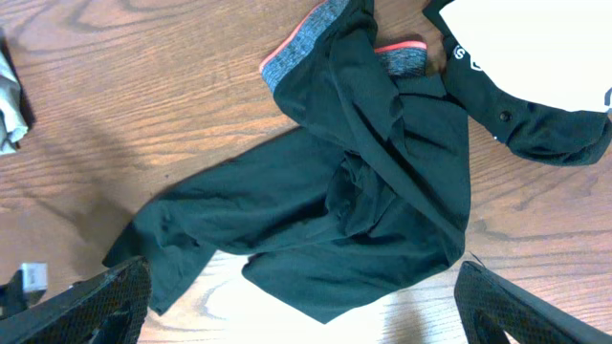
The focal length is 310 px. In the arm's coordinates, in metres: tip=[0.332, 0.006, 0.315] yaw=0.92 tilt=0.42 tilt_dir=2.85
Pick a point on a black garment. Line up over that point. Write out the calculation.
Black garment: at (556, 137)
Spot straight below the gripper: (341, 190)
Error right in the image ≈ 0.227 m
Error up in the image ≈ 0.063 m
Image right, in the arm's axes = (cos(yaw), sin(yaw)) = (cos(0.92), sin(0.92)) = (0.606, 0.796)
Image up, in the arm's axes = (-sin(yaw), cos(yaw)) = (-0.796, 0.606)
Move = error right · image right + error up · image up = 0.227 · (0.606, 0.796) + 0.063 · (-0.796, 0.606) = (0.087, 0.219) m
New position = tip + move = (0.332, 0.006) + (0.087, 0.219) = (0.419, 0.225) m
Distance to move = √(0.087² + 0.219²) = 0.236 m
Lined up before moving (within 0.02 m)? 0.236 ≥ 0.02, so no
